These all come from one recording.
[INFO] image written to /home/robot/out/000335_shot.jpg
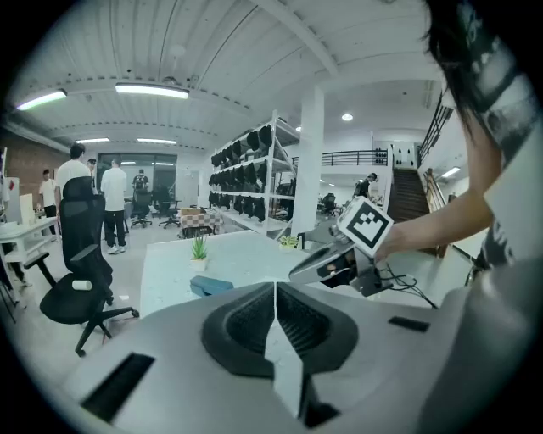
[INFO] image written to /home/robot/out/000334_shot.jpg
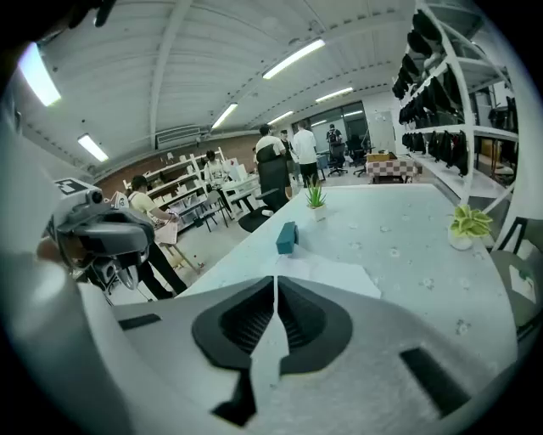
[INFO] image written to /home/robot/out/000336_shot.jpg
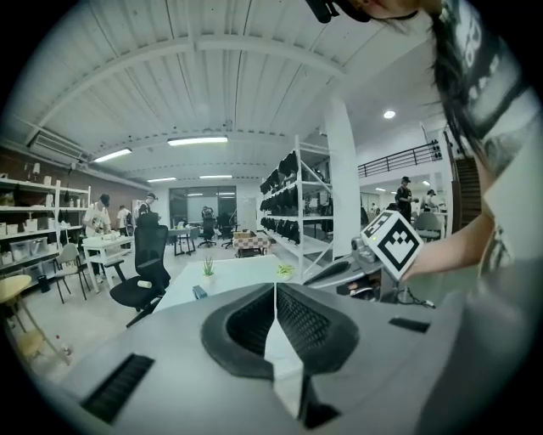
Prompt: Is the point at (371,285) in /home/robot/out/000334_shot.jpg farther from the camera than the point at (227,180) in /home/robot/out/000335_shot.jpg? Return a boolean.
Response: False

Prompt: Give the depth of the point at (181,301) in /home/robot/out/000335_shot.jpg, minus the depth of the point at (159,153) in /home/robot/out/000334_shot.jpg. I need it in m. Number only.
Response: -2.7

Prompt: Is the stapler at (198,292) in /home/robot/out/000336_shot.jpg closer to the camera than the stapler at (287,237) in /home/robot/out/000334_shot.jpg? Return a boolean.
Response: False

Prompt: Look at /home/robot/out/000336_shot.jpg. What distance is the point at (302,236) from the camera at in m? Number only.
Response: 1.4

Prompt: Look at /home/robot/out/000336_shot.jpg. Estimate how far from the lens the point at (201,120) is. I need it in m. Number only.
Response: 1.9

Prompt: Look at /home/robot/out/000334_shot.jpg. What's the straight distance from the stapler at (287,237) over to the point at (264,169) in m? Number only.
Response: 1.4

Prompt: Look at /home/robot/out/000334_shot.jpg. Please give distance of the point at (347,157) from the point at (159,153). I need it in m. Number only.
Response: 6.7

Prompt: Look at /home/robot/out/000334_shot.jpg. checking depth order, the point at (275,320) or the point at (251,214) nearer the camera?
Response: point at (275,320)

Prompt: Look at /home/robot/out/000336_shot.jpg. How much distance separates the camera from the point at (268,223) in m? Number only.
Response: 2.6

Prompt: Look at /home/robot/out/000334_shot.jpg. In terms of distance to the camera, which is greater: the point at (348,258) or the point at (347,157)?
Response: point at (347,157)

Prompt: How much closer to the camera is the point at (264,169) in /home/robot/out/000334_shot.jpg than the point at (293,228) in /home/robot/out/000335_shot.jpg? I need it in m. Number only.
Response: 0.2

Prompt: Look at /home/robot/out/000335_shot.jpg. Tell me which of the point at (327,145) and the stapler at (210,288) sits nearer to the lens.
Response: stapler at (210,288)

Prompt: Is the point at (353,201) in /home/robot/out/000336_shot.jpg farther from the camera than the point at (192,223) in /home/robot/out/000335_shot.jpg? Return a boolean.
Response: False

